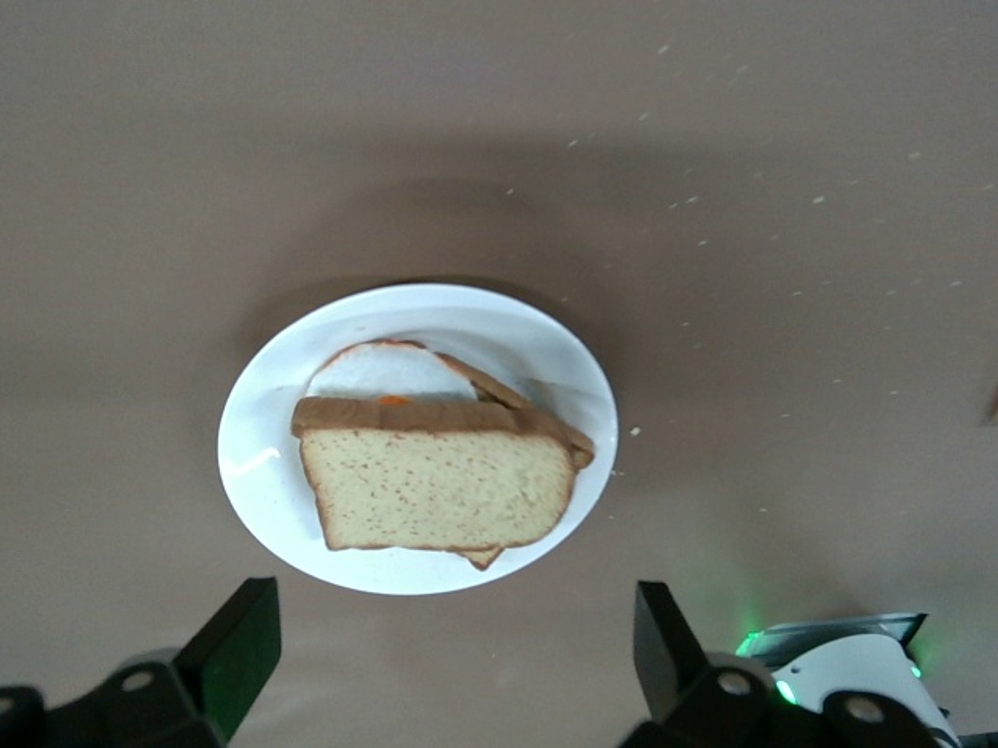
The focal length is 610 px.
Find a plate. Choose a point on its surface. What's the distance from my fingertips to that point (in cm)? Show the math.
Where the fingertips would meet: pixel (463, 595), depth ≈ 16.4 cm
Plate: pixel (493, 331), depth ≈ 32.0 cm
Ahead = object depth - fingertip depth = 32.0 - 16.4 = 15.6 cm
Right of the fingertips ≈ 0.6 cm
Down from the fingertips ≈ -8.4 cm
Straight-line distance = sqrt(ahead^2 + right^2 + down^2) = sqrt(15.6^2 + 0.6^2 + (-8.4)^2) = 17.7 cm
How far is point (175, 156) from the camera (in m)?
0.271
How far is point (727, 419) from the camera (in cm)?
41.1
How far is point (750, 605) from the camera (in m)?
0.533
